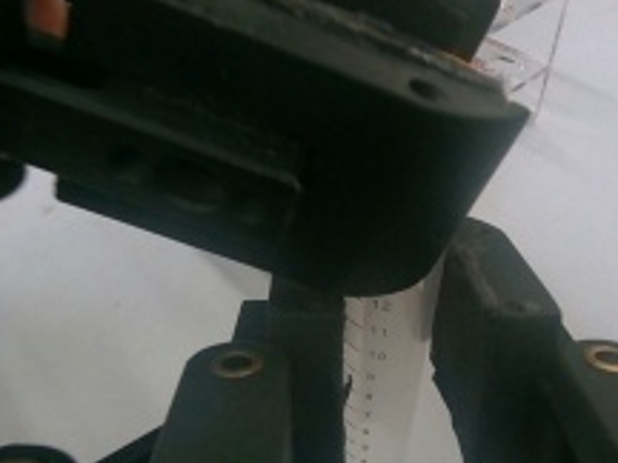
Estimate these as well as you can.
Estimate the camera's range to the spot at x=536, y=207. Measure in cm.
26.6 cm.
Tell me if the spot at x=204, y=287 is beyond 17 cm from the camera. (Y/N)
Y.
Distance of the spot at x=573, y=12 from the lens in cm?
38.8 cm.
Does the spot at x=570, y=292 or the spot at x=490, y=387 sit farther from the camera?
The spot at x=570, y=292.
